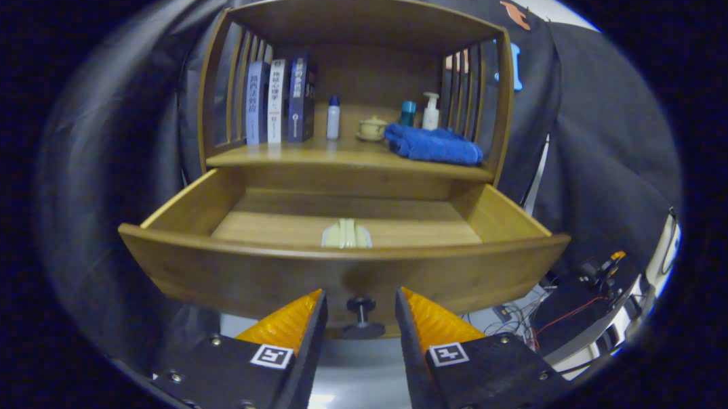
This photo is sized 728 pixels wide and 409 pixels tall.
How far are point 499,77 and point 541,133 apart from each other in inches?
29.43

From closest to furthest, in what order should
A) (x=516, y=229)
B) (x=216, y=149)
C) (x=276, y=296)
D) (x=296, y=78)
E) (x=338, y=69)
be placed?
1. (x=276, y=296)
2. (x=516, y=229)
3. (x=216, y=149)
4. (x=296, y=78)
5. (x=338, y=69)

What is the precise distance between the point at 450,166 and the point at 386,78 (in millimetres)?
407

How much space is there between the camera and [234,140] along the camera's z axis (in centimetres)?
41.8

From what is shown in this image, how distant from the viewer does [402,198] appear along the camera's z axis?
0.519 meters

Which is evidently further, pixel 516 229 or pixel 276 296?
pixel 516 229

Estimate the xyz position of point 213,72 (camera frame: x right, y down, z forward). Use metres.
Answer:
(-0.266, -0.274, 0.253)

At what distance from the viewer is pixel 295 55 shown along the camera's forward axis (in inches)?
15.32

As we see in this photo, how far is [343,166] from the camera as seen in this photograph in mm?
340

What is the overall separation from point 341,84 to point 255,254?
0.629 m

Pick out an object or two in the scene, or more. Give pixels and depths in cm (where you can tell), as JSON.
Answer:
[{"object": "wooden countertop", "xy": [305, 155], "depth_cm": 37.7}, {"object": "open drawer", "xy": [346, 275], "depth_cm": 14.3}, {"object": "knob", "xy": [362, 314]}]

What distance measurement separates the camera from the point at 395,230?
39.4 cm

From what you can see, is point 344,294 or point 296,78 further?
point 296,78

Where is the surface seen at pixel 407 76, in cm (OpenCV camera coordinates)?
(13.1, -44.9, 56.4)

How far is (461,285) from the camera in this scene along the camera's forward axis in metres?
0.168

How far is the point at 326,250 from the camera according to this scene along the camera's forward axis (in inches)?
5.37

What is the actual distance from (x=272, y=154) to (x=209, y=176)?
12.5cm

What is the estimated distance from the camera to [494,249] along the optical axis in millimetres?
151
